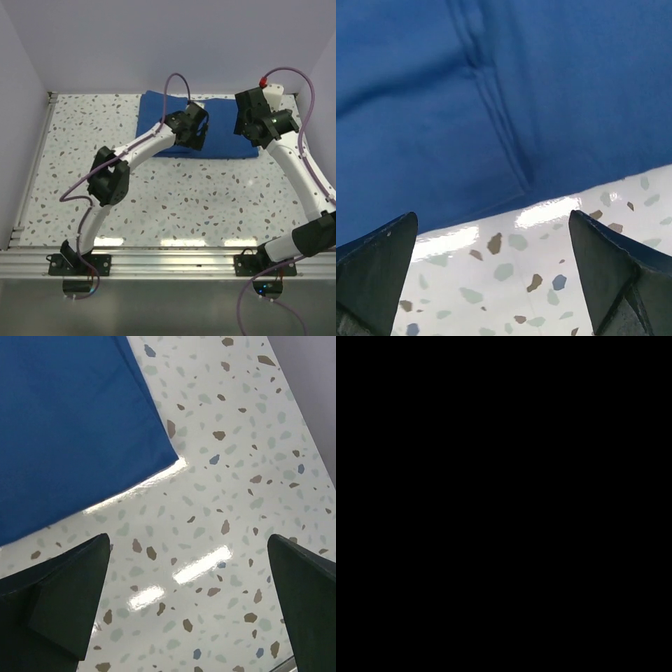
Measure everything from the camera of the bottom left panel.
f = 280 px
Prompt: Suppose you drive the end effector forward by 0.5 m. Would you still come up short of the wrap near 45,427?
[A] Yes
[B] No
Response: [B] No

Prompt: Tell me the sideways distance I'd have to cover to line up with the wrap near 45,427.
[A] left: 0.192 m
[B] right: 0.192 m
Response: [A] left: 0.192 m

